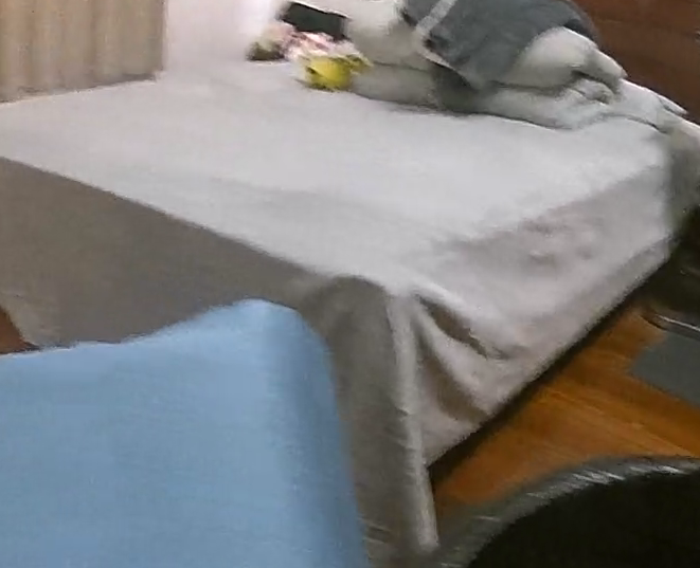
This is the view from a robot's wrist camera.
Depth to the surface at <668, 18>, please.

Approximately 218 centimeters.

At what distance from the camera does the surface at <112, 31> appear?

Approximately 248 centimeters.

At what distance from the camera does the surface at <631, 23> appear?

Approximately 228 centimeters.

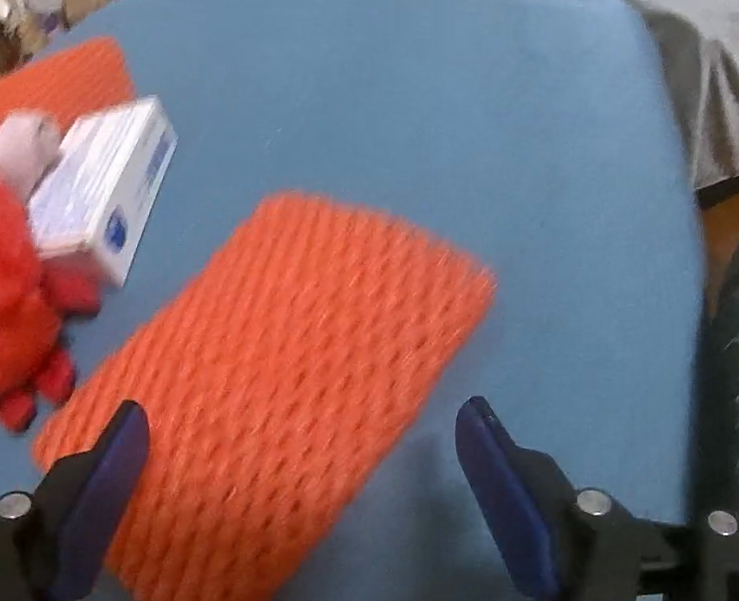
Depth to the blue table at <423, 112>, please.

Approximately 24 centimeters.

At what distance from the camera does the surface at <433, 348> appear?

Approximately 14 centimeters.

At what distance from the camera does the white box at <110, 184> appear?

Approximately 18 centimeters.

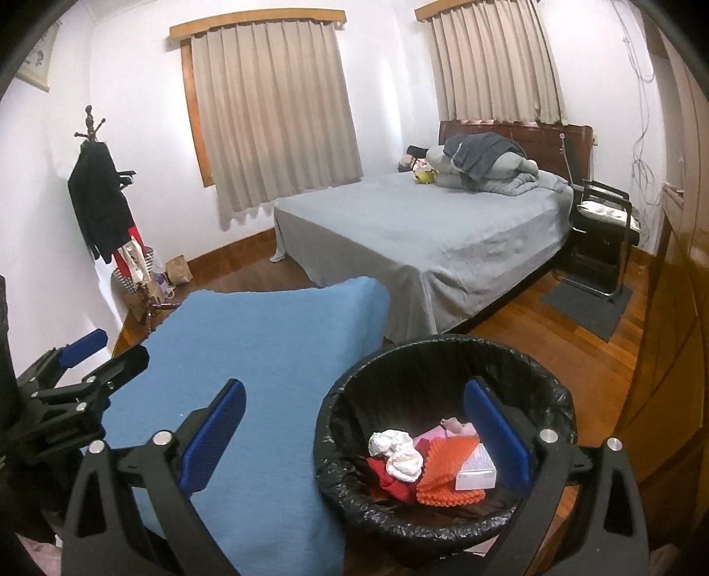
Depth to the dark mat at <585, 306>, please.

Approximately 112 centimeters.

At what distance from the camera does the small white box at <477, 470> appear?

Approximately 28 centimeters.

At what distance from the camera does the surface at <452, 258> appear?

Approximately 90 centimeters.

